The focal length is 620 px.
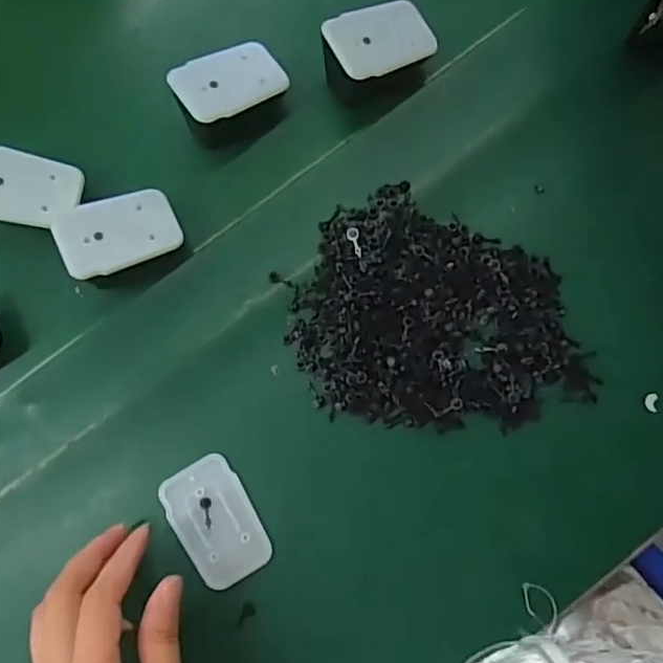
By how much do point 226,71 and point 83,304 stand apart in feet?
0.558

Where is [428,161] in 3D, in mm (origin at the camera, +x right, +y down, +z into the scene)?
(61, -106, 396)

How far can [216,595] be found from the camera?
1.156 feet

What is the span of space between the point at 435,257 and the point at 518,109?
113 mm

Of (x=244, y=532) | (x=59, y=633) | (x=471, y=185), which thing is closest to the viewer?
(x=59, y=633)

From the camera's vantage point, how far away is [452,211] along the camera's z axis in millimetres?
393

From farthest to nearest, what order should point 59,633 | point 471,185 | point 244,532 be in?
point 471,185
point 244,532
point 59,633

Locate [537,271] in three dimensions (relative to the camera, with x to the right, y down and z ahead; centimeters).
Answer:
(12.6, -3.6, 38.4)

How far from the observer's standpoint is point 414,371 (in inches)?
14.54

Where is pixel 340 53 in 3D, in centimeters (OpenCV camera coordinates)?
(0.6, -16.5, 37.5)

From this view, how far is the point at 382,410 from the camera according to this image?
370 mm

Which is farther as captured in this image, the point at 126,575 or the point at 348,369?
the point at 348,369

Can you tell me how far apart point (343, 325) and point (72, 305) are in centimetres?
17.2

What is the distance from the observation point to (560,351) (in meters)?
0.374

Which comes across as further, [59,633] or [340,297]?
[340,297]

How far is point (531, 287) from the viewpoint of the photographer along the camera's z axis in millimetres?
381

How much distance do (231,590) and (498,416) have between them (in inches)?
7.27

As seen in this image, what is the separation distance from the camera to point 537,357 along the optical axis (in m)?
0.370

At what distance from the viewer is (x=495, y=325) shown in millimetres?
378

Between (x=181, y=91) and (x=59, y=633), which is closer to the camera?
(x=59, y=633)

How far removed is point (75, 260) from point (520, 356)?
10.40 inches

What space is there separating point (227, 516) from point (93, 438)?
0.096m

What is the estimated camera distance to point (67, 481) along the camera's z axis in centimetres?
36.9
